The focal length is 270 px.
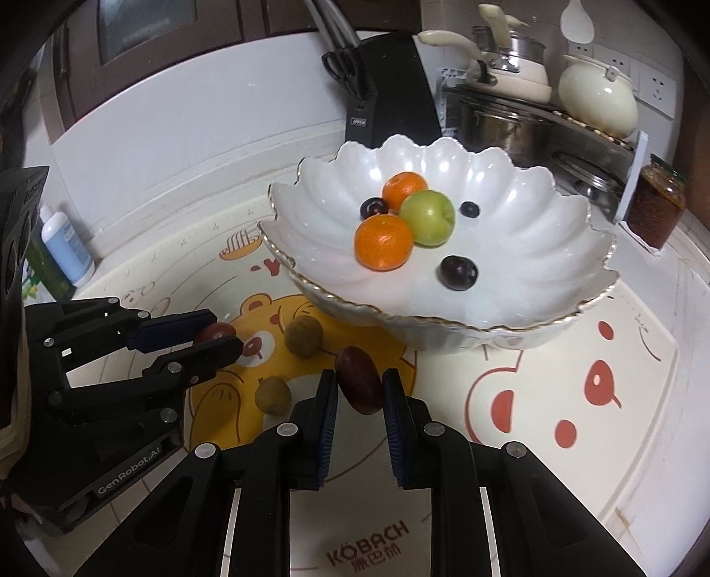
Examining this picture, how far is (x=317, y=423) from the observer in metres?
0.080

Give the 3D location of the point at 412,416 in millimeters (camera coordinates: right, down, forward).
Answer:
(18, 37, 84)

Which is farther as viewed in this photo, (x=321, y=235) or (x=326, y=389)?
(x=321, y=235)

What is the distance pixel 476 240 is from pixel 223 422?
25.8 centimetres

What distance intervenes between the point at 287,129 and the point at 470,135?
1.113ft

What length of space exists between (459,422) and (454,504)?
0.352 ft

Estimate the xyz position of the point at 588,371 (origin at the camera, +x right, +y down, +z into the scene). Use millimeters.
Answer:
(173, 50, 148)

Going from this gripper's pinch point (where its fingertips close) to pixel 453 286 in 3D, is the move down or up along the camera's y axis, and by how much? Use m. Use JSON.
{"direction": "up", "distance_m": 0.051}

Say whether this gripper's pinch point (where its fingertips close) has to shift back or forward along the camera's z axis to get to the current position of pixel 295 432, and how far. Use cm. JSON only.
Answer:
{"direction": "back", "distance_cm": 5.5}

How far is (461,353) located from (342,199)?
192mm

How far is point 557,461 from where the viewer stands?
0.113 m

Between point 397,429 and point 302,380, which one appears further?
point 302,380

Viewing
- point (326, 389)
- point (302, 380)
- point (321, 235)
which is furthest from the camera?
point (321, 235)

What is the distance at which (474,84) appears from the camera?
0.353 meters

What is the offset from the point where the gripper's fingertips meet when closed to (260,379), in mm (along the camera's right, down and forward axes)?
(-67, 13, 42)

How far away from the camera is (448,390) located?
0.157 metres

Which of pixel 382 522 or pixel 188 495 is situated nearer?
pixel 188 495

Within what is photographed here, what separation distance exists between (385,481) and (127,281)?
1.219 feet

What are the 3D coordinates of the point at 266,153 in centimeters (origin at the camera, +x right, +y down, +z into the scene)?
(-15.8, -25.8, 39.4)

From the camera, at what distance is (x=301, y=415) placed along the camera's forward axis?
0.290 ft

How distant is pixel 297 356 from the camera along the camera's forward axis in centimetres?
18.1

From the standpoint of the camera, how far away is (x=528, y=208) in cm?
23.7

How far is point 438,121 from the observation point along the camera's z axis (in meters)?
0.392

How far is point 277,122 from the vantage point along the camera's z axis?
1.239ft

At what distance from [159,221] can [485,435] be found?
51.8 centimetres

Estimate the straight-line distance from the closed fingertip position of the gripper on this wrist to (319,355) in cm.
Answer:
5.9

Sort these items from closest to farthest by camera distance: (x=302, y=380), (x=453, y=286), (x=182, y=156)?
(x=302, y=380), (x=453, y=286), (x=182, y=156)
